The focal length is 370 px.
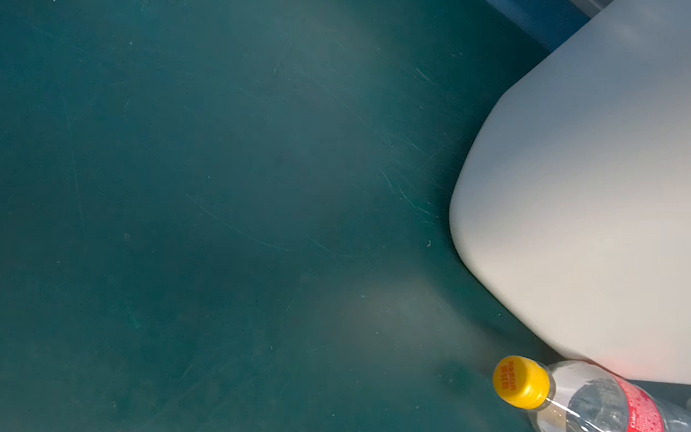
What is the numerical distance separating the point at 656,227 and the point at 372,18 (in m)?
0.24

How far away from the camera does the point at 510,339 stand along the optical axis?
310 mm

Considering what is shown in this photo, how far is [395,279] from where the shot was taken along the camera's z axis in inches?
10.81

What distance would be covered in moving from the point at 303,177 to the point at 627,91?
0.568 ft

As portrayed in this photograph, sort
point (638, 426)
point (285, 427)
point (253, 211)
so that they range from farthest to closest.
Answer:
point (638, 426), point (253, 211), point (285, 427)

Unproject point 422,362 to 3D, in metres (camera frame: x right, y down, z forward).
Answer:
(0.050, 0.095, 0.266)

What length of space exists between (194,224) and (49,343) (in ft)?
0.31

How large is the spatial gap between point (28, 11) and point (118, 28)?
0.05m

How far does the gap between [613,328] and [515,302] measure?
52 mm

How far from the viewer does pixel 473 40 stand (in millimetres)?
395

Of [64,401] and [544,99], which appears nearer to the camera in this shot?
[64,401]

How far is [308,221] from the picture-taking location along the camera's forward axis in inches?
10.01

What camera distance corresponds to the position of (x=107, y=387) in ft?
0.56

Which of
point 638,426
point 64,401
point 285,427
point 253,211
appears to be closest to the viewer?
point 64,401

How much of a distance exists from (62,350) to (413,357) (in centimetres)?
21.5

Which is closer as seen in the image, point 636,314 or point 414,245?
point 636,314

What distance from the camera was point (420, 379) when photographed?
0.856 ft

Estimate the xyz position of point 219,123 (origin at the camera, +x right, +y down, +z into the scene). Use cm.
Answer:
(-8.5, -5.7, 24.3)

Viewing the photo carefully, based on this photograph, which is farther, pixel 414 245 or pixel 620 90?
pixel 414 245

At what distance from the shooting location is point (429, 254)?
296mm

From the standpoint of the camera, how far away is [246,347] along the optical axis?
0.21 meters

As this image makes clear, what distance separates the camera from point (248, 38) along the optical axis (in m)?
0.27

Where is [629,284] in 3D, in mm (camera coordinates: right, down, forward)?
(147, 35, 228)
